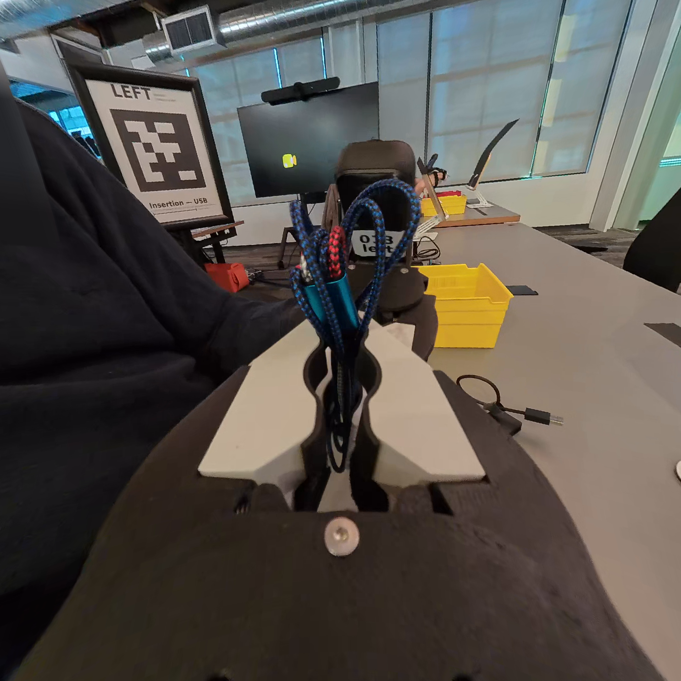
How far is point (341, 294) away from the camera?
100mm

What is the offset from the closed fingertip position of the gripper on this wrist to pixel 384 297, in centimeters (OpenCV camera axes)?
(3.0, -1.4, 4.4)

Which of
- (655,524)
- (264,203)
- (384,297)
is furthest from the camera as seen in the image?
(264,203)

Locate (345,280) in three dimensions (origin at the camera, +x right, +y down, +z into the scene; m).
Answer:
(0.002, -0.020, 0.098)

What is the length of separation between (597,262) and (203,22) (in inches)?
201.66

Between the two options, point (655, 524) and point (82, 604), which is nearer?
point (82, 604)

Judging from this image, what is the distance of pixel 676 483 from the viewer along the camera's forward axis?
27.7 centimetres

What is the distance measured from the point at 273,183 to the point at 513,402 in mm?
4058

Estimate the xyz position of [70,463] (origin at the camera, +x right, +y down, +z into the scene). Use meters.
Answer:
(-0.215, 0.098, 0.227)

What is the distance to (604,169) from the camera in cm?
398.2

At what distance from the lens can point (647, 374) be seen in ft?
1.37

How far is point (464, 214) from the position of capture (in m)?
1.90

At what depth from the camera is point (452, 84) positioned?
13.032 ft

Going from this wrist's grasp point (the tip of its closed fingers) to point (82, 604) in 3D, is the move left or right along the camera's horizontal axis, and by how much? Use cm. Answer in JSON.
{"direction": "left", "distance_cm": 4.1}

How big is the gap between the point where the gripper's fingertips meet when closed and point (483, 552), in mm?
118

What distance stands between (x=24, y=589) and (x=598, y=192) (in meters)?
6.00

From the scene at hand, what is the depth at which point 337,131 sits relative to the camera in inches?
128.28

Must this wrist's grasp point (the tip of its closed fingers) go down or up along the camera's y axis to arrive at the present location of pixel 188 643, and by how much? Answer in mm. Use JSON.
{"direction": "down", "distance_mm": 56}

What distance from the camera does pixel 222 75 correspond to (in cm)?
423.9

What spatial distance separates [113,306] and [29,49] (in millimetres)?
5891

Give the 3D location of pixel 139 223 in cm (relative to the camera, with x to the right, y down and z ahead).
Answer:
(-22.6, -13.2, 32.2)

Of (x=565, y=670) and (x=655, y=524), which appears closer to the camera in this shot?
(x=565, y=670)

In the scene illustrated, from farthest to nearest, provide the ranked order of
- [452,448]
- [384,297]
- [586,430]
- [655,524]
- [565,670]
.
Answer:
[586,430] → [655,524] → [384,297] → [452,448] → [565,670]

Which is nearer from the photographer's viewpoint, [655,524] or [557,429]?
[655,524]

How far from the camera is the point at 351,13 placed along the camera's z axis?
3376 millimetres

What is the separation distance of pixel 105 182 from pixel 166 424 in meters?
0.26

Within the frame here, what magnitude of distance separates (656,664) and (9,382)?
490mm
